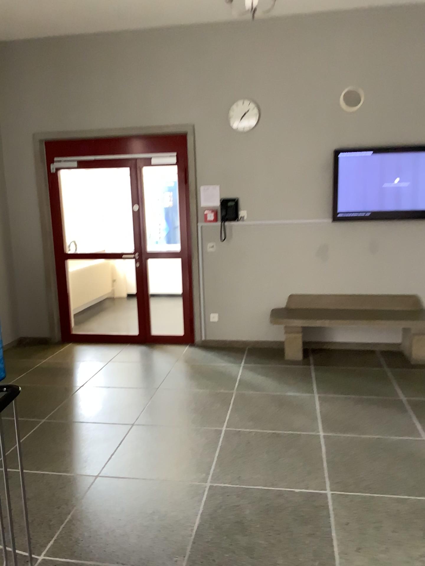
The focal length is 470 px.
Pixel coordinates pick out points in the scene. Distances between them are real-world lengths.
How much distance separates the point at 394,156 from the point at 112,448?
3.78 m

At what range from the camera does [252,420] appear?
354cm

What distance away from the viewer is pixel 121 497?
8.68 feet

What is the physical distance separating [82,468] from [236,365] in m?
2.17

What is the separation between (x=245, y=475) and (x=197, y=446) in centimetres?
47

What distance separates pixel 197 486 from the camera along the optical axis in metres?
2.72

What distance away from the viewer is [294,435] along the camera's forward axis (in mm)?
3279

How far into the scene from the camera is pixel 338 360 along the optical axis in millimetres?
4734

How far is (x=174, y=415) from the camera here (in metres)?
3.64

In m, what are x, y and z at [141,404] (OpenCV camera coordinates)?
(-0.57, 1.05, 3.87)

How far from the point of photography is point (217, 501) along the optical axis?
2.57 meters

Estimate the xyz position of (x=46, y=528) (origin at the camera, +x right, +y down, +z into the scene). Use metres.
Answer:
(-0.84, 1.29, 2.41)

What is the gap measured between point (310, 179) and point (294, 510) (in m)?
3.44

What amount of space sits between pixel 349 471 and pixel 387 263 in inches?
108

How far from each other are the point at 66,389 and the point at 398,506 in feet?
9.43

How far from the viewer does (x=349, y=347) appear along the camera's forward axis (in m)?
4.95

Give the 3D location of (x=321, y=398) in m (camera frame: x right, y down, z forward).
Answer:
(0.90, 1.00, 3.89)

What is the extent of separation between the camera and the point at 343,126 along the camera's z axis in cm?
493
